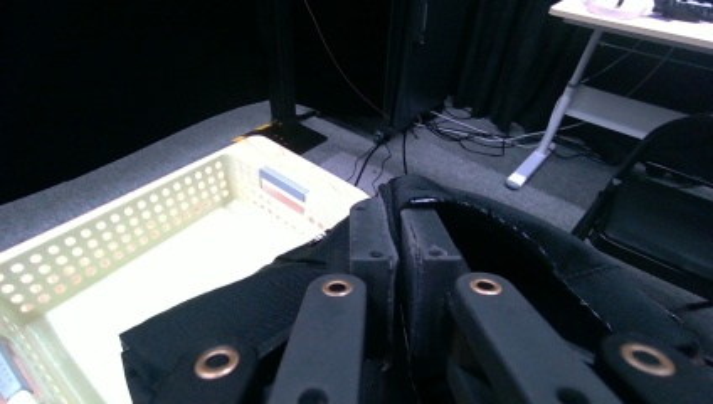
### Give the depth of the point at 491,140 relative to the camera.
1990 millimeters

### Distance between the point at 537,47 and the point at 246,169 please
1829 millimeters

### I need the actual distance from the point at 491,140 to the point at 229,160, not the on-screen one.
1781 millimeters

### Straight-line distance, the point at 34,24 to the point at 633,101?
2197 millimeters

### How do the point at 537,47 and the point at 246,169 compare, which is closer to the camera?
the point at 246,169

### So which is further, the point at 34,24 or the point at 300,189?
the point at 34,24

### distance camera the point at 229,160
484 millimeters

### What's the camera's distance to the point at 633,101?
1588 millimeters

